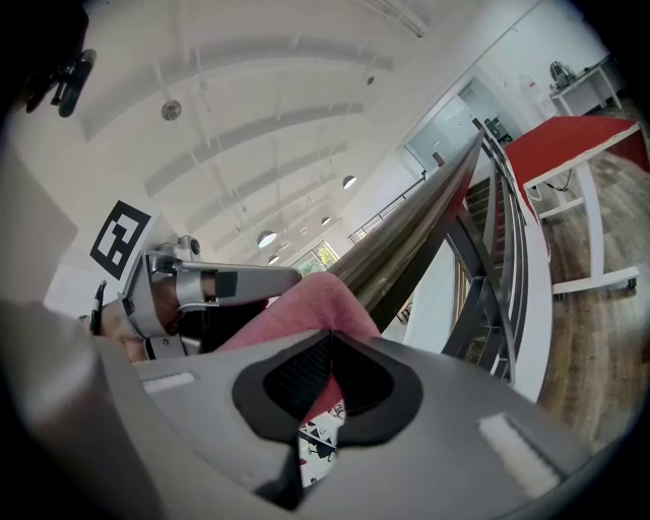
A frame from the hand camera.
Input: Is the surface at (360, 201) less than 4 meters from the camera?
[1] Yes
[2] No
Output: 2
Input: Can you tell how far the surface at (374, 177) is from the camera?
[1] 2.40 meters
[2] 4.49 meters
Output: 2
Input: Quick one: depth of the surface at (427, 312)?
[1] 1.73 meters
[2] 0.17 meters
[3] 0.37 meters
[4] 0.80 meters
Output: 1
